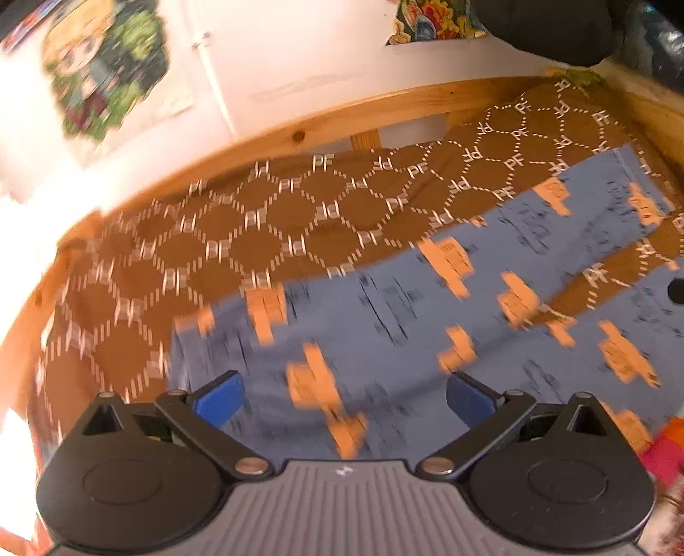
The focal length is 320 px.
Which has the larger distance to the camera, the point at (212, 355) or the brown patterned blanket at pixel (257, 223)?
Answer: the brown patterned blanket at pixel (257, 223)
What distance is the point at (617, 294) from the camera at?
Answer: 274 mm
Distance from camera to the wooden bed rail at pixel (342, 124): does it exceed 890 mm? Write 1 for yes and 0 for no.
Answer: 0
Tell me the distance from the camera to the point at (555, 88).
Answer: 387 mm
Which of the point at (285, 527) and the point at (396, 97) is at the front, depth-wise?
Answer: the point at (285, 527)
If I'm looking through this camera, how far away is the point at (240, 69)?
Answer: 437 mm
